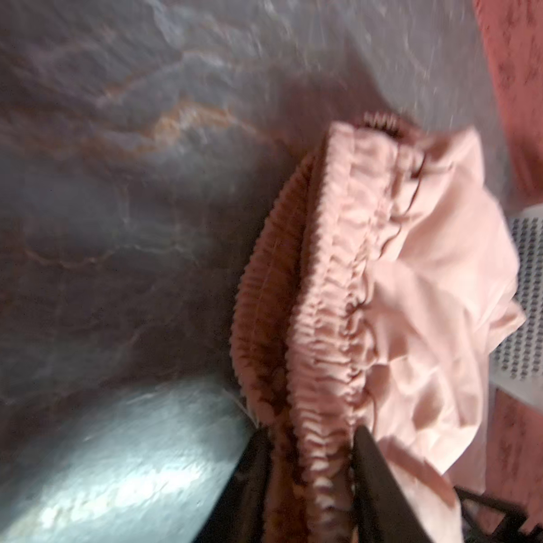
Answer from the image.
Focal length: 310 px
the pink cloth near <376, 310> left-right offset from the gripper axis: 3 cm to the right
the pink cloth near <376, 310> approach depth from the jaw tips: 6 cm
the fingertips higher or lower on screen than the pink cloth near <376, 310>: lower
